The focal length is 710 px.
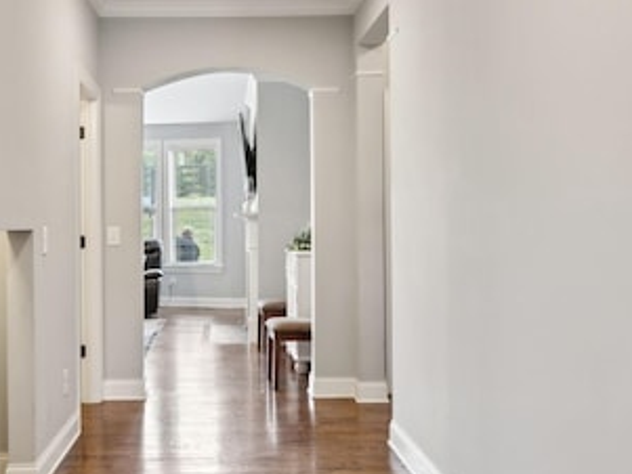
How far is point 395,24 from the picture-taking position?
3666 mm

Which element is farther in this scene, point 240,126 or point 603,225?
point 240,126

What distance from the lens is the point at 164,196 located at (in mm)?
10241

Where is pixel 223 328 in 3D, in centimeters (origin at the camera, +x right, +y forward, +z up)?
(-108, 809, -105)

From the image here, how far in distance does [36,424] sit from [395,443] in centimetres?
178

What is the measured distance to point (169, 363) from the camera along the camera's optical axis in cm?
589

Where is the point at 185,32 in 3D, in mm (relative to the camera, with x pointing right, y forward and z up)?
(-881, 4663, 1374)

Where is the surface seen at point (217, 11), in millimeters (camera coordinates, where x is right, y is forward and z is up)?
(-663, 4629, 1496)

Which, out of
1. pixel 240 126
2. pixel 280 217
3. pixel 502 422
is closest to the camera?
pixel 502 422

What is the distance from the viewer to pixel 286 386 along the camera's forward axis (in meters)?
5.12

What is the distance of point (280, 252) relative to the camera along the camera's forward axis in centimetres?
763

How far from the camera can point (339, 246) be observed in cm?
480

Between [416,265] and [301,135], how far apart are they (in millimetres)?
4359

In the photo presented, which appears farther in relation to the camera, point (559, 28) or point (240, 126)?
point (240, 126)

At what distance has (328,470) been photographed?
133 inches

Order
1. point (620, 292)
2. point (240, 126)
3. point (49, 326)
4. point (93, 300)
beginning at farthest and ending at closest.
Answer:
point (240, 126) > point (93, 300) > point (49, 326) > point (620, 292)

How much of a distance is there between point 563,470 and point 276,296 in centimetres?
589

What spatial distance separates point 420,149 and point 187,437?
1974 millimetres

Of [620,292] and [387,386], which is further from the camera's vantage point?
[387,386]

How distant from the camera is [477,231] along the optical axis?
2549mm

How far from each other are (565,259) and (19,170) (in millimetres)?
2043

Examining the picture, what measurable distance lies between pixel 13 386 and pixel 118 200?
1906 mm

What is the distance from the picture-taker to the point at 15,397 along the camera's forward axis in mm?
2892
